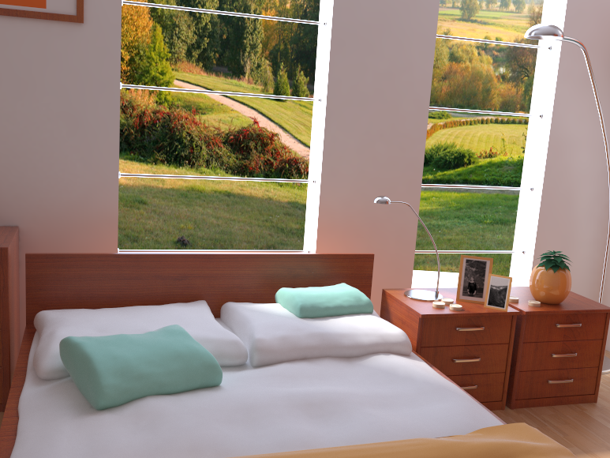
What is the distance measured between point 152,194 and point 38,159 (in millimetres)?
2220

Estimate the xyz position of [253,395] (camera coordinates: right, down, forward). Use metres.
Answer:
(-0.15, 0.50, 2.08)

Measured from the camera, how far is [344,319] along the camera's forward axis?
2.64 metres

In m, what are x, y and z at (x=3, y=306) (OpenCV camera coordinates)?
(-1.08, 0.28, 2.50)

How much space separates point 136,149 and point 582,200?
297cm

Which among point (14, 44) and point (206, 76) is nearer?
point (14, 44)

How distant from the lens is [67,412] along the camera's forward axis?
1.91 meters

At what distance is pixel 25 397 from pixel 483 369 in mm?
1732

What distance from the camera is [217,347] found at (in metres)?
2.37

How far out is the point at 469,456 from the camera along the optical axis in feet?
5.71

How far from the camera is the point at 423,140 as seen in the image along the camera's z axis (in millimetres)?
3320

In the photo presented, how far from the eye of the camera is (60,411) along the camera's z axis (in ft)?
6.29

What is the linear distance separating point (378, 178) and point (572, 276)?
4.16 ft

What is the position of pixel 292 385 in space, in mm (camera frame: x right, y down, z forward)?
(-40, 500, 2223)

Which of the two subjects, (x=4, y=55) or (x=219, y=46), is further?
(x=219, y=46)

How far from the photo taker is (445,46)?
206 inches

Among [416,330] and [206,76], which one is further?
[206,76]

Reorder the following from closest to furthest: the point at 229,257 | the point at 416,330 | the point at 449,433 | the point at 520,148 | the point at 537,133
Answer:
the point at 449,433 < the point at 416,330 < the point at 229,257 < the point at 537,133 < the point at 520,148

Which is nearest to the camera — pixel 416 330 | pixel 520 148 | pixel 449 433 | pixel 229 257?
pixel 449 433

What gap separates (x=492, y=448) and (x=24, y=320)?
6.66ft

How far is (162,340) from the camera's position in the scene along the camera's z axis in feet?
7.16

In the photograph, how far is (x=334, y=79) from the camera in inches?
123

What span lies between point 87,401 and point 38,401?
133 millimetres
